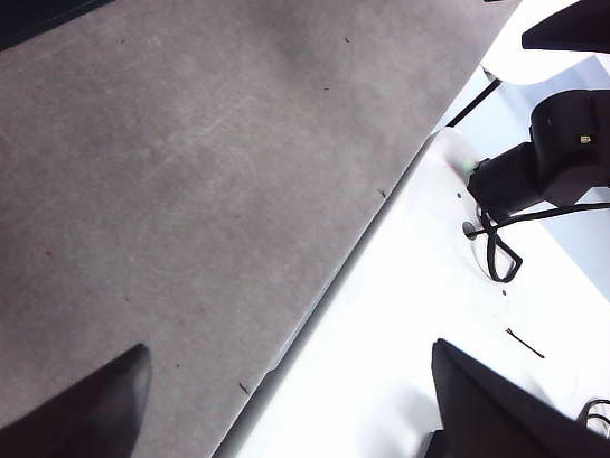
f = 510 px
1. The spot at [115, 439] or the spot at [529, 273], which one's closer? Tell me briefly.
the spot at [115, 439]
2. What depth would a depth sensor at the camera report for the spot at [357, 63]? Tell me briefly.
496 mm.
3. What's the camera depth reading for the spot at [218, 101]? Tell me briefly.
The spot at [218, 101] sits about 382 mm away.
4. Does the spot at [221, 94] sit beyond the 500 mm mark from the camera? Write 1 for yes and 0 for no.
0
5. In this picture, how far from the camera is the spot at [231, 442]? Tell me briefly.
303 mm, roughly.
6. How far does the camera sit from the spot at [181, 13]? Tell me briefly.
Close to 389 mm.
